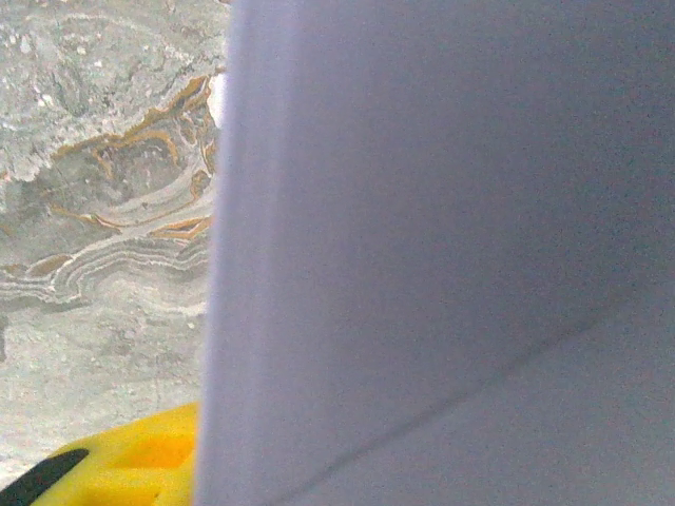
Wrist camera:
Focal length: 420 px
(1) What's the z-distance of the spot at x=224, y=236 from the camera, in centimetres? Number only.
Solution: 16.1
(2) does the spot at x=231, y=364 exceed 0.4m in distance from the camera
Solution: no
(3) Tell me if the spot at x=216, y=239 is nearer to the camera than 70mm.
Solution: no
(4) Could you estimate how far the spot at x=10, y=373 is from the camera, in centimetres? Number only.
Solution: 16.1
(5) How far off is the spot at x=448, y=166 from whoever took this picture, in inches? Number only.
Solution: 6.1
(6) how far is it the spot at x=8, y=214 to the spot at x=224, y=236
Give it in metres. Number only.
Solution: 0.078
